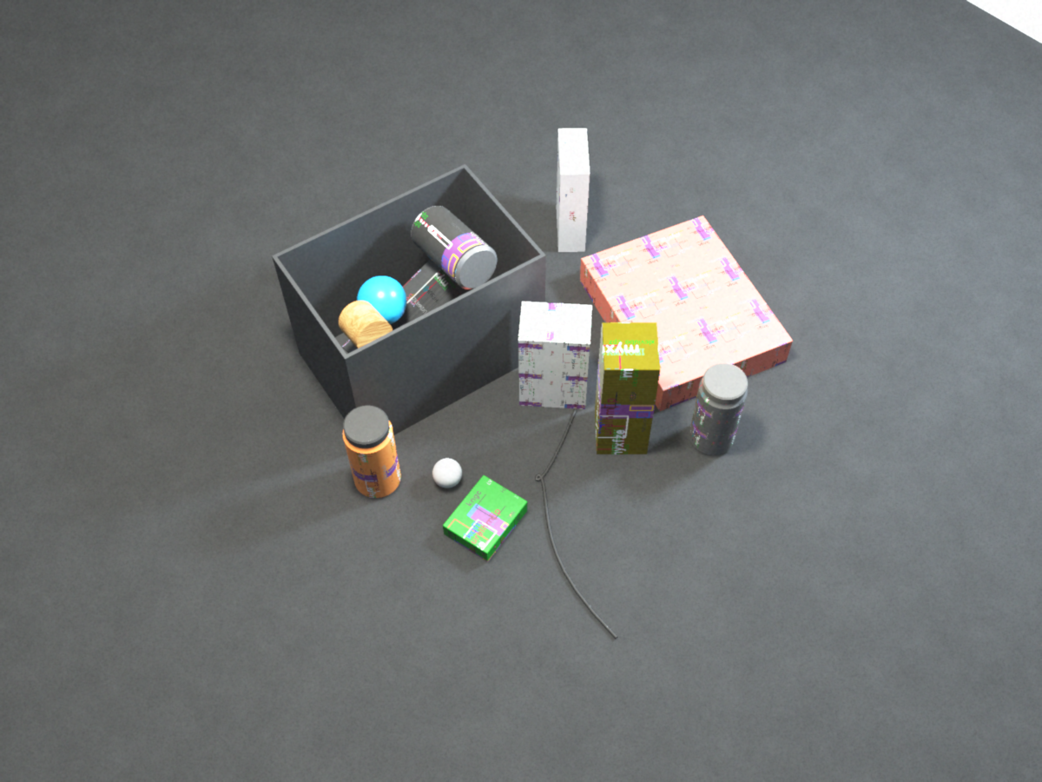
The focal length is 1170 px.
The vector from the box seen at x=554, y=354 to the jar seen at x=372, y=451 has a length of 28 cm.
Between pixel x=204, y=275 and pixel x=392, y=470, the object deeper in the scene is pixel x=204, y=275.
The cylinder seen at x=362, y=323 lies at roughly 150 cm from the camera.
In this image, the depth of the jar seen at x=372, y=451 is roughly 148 cm.
